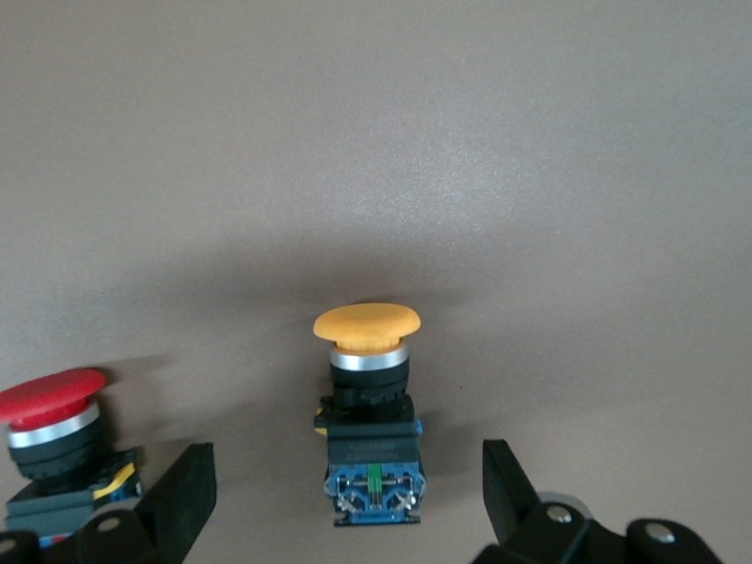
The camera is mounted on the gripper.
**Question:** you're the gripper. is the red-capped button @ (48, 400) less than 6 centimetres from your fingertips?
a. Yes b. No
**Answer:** b.

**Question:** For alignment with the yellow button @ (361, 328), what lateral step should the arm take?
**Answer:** right 0.5 centimetres

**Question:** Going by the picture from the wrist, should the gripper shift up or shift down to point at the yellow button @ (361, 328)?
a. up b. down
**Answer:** a.

